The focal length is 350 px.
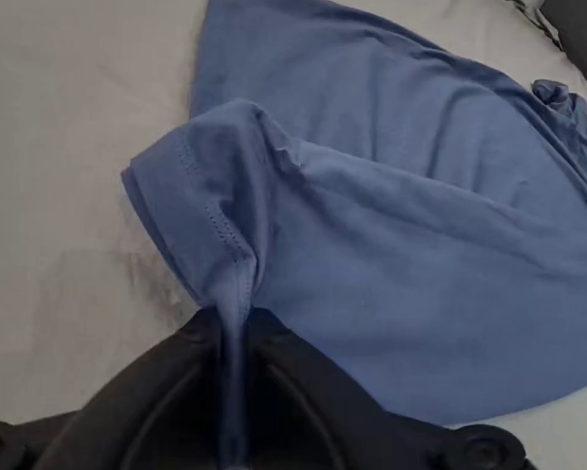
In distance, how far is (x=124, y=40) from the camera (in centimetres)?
19.2

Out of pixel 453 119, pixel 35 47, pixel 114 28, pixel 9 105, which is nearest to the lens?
pixel 9 105

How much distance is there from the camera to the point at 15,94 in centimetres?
14.5

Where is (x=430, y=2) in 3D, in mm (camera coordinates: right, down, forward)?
(251, -372, 467)

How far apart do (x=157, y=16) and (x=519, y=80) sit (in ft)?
1.713

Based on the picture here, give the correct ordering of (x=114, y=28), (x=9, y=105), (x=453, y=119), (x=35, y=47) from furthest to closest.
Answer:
(x=453, y=119)
(x=114, y=28)
(x=35, y=47)
(x=9, y=105)

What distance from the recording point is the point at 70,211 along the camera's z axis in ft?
0.454

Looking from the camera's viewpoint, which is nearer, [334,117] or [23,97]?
[23,97]

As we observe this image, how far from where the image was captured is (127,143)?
0.162 meters

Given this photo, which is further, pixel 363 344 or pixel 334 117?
pixel 334 117

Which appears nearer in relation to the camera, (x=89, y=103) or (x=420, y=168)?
(x=89, y=103)

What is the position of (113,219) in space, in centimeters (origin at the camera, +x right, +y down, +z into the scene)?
(-8.3, -0.5, 14.6)

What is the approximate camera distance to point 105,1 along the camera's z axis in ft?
0.666

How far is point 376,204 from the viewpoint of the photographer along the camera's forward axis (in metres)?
0.192

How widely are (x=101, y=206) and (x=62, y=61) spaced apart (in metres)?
0.113

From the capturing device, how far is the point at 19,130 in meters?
0.139

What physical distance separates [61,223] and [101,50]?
12.8 centimetres

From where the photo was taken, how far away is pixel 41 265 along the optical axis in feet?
0.409

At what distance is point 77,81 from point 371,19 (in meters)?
0.285

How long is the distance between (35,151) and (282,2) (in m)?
0.250

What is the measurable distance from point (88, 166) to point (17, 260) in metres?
0.060

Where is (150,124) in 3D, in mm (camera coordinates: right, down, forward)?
(-78, -60, 172)

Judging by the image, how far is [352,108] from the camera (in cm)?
23.5
